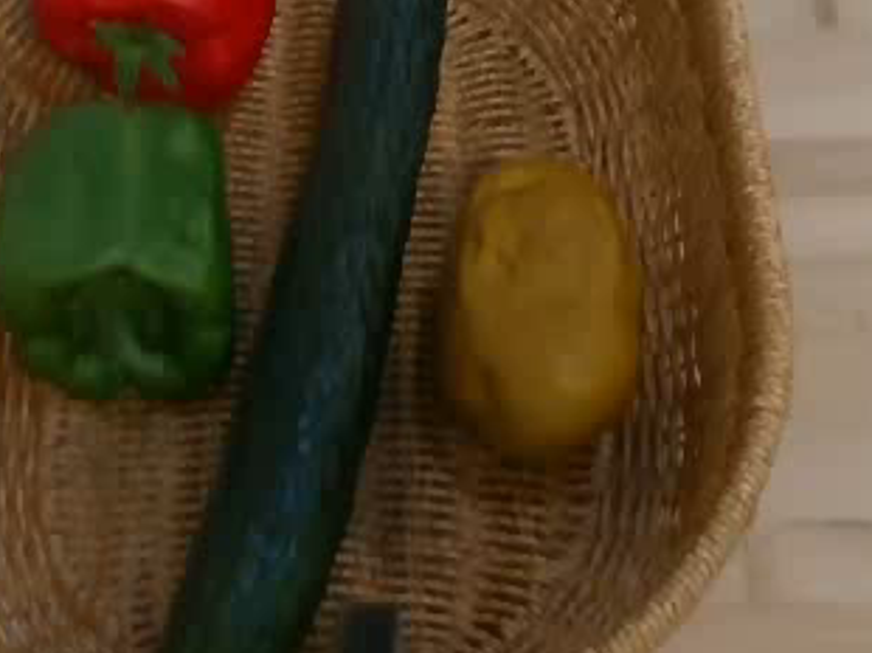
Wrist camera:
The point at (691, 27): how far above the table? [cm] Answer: 6.4
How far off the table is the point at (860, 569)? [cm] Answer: 0.0
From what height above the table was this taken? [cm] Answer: 45.7
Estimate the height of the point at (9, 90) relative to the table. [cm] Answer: 2.4
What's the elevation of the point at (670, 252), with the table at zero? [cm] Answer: 2.4
